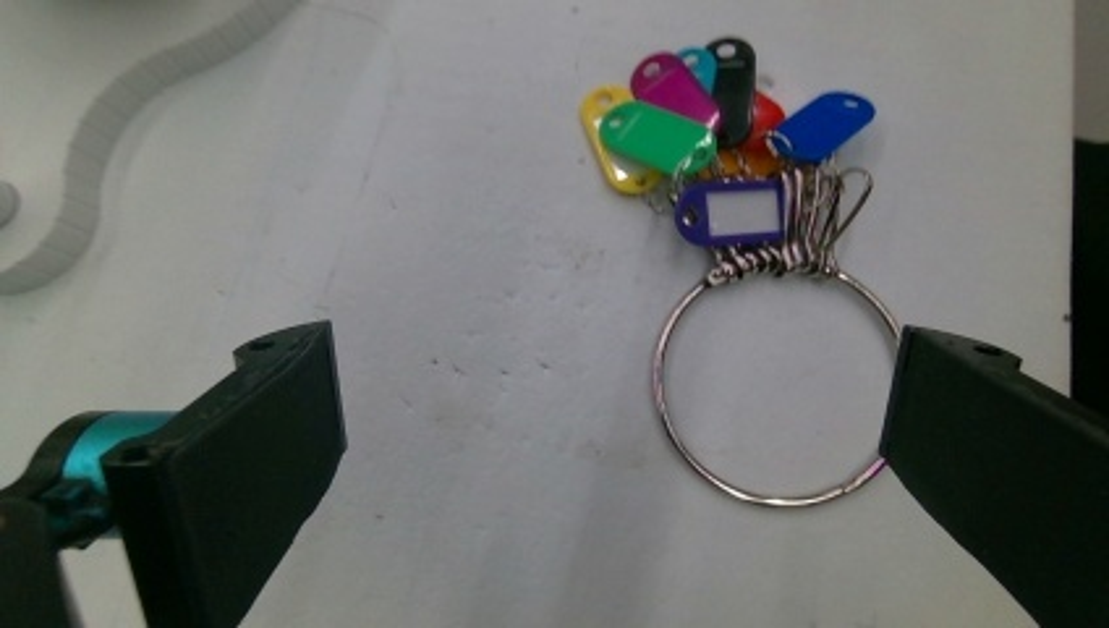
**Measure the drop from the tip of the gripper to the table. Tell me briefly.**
I'd estimate 3.4 inches.

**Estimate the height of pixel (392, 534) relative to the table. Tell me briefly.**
Its height is 0.0 inches.

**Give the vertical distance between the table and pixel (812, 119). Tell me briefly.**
It's 0.6 inches up.

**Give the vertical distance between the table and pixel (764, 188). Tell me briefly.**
It's 0.6 inches up.

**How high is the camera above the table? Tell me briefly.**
The camera is at 7.9 inches.

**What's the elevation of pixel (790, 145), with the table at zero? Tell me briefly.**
It's 0.7 inches up.

